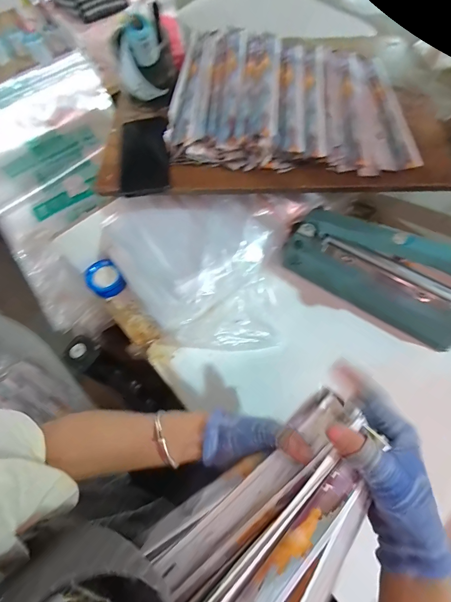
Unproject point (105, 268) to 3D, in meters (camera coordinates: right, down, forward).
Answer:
(-0.220, -0.060, 0.567)

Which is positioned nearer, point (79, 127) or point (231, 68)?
point (231, 68)

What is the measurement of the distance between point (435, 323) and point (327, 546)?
1.275 feet

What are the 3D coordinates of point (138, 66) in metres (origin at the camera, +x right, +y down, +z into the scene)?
(-0.136, -0.369, 0.486)

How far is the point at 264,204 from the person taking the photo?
528mm

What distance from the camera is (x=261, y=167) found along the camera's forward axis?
0.475 meters

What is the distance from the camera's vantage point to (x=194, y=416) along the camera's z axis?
1.076 ft

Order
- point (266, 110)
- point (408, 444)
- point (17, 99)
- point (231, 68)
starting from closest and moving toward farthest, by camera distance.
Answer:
point (408, 444)
point (266, 110)
point (231, 68)
point (17, 99)

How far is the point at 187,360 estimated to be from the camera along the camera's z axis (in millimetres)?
510

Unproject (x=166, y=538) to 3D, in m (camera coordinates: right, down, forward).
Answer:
(-0.056, 0.223, 0.291)

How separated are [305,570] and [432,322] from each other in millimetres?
409

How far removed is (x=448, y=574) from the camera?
8.54 inches

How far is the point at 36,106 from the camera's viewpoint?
0.807 m

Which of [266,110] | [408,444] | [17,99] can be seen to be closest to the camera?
[408,444]

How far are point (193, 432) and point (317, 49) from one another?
2.304 ft

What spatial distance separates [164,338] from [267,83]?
45.4cm

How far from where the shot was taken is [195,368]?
19.85 inches

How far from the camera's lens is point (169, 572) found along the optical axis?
10.05 inches

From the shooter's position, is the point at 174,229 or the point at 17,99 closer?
the point at 174,229

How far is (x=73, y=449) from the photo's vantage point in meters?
0.317

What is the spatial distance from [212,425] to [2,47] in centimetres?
134.4

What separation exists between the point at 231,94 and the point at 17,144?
634 millimetres
